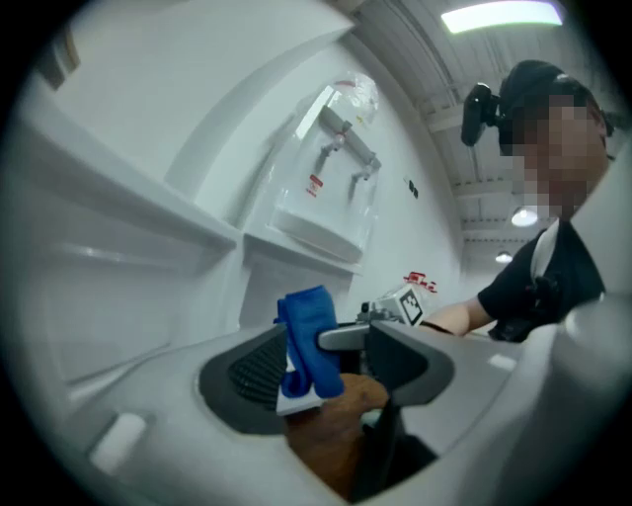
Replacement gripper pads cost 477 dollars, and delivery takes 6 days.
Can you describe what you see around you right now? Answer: I'm looking through a fisheye view at a white-walled space, with my gripper in the foreground near a brown surface. A white panel with fittings is on the wall ahead. On the right, a person in a dark top is wearing headgear, under a ceiling with bright lights.
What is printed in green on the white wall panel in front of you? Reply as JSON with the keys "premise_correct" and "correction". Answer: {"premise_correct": false, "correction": "The marking on the white wall panel is red, not green, and I can't read it clearly."}
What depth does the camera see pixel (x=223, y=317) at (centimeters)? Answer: About 20.1cm.
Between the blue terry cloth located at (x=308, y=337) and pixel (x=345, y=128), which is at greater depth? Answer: Pixel (x=345, y=128).
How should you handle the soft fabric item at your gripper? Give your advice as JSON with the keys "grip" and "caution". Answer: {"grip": "Pinch a thick fold firmly enough that it doesn't slip", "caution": "Move slowly and keep loose ends from snagging on nearby parts"}
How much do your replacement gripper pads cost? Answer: 477 dollars
